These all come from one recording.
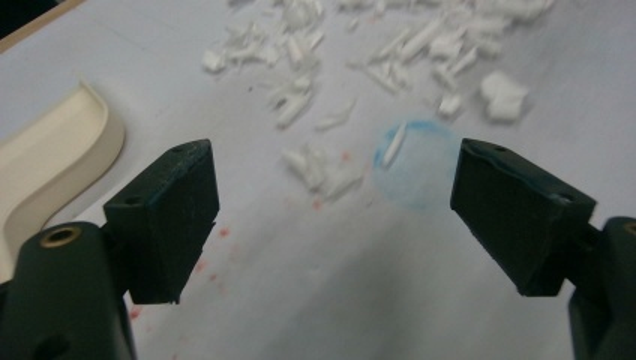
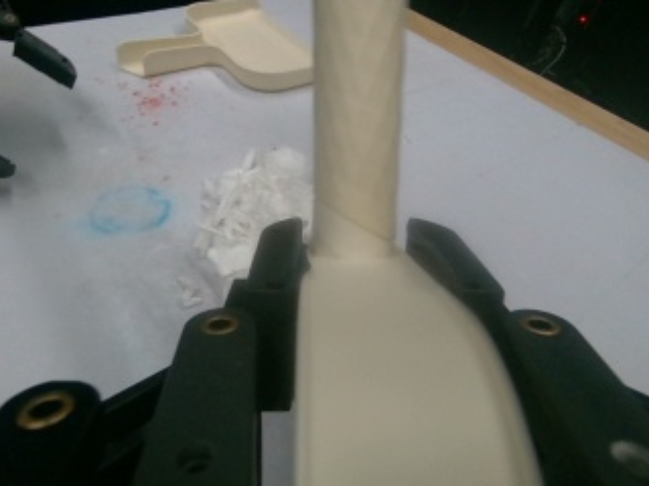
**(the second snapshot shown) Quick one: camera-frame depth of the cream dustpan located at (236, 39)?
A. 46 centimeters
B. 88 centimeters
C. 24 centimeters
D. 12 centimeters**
A

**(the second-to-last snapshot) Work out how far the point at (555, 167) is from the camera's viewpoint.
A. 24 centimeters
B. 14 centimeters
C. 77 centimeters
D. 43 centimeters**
B

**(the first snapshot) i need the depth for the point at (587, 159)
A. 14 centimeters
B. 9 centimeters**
A

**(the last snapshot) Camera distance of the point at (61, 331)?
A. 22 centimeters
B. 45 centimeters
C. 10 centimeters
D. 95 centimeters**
A

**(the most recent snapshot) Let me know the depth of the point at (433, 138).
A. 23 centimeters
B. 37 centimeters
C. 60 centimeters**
B

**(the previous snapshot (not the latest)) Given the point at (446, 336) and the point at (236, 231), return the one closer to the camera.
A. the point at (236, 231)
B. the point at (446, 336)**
B

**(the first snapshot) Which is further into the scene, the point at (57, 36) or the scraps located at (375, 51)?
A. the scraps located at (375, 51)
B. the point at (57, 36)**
B

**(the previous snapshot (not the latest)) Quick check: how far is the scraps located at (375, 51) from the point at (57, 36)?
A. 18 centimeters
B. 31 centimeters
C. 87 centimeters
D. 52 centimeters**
B

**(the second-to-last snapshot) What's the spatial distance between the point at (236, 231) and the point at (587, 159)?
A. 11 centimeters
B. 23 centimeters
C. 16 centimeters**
C

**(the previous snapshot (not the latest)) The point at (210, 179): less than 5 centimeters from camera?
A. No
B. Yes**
A

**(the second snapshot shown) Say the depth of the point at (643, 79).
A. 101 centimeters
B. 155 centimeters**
B

